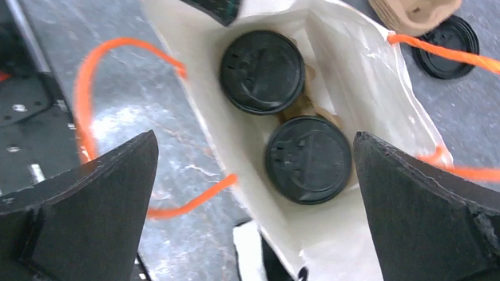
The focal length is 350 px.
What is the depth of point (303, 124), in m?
0.35
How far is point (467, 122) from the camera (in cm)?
50.1
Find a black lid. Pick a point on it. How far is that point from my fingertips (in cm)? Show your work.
Where the fingertips would meet: at (255, 139), depth ~ 15.0 cm
Black lid: at (308, 155), depth ~ 34.3 cm
Forward = object depth - fingertip depth = 34.3 - 15.0 = 19.3 cm
Right of the fingertips ~ 5.1 cm
Down from the fingertips ~ 3.8 cm
Total distance = sqrt(forward**2 + right**2 + down**2) = sqrt(19.3**2 + 5.1**2 + 3.8**2) = 20.3 cm
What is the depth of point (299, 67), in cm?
35.0
